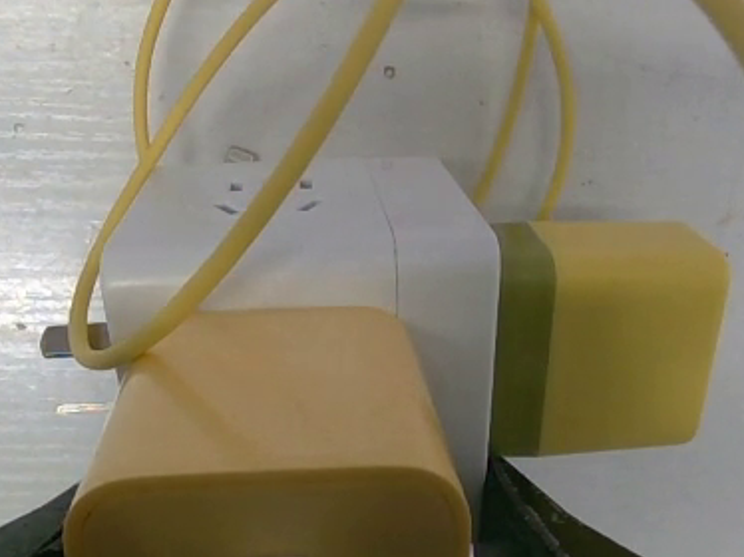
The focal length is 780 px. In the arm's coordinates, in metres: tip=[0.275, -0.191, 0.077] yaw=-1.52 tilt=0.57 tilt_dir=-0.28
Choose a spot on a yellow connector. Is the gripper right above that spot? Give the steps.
Yellow connector: pixel (611, 309)
Where the gripper would land: (324, 467)
Error right in the picture ~ 0.054 m
Error up in the picture ~ 0.030 m
Picture right, in the arm's axes = (cos(yaw), sin(yaw)) = (cos(-1.52), sin(-1.52)) = (0.051, -0.999)
Picture up, in the arm's axes = (-sin(yaw), cos(yaw)) = (0.999, 0.051)
Move = error right * picture right + error up * picture up = 0.054 * (0.051, -0.999) + 0.030 * (0.999, 0.051) = (0.033, -0.052) m
New position = tip + move = (0.275, -0.191) + (0.033, -0.052) = (0.308, -0.243) m
Length of the move = sqrt(0.033**2 + (-0.052)**2) = 0.062 m
Lined up (within 0.02 m)? 0.062 >= 0.02, so no
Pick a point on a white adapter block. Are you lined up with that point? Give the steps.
White adapter block: pixel (382, 231)
Where the gripper would land: (324, 467)
Error right in the picture ~ 0.010 m
Error up in the picture ~ 0.045 m
Picture right, in the arm's axes = (cos(yaw), sin(yaw)) = (cos(-1.52), sin(-1.52)) = (0.051, -0.999)
Picture up, in the arm's axes = (-sin(yaw), cos(yaw)) = (0.999, 0.051)
Move = error right * picture right + error up * picture up = 0.010 * (0.051, -0.999) + 0.045 * (0.999, 0.051) = (0.045, -0.008) m
New position = tip + move = (0.275, -0.191) + (0.045, -0.008) = (0.320, -0.199) m
Length of the move = sqrt(0.045**2 + (-0.008)**2) = 0.046 m
Lined up (within 0.02 m)? 0.046 >= 0.02, so no
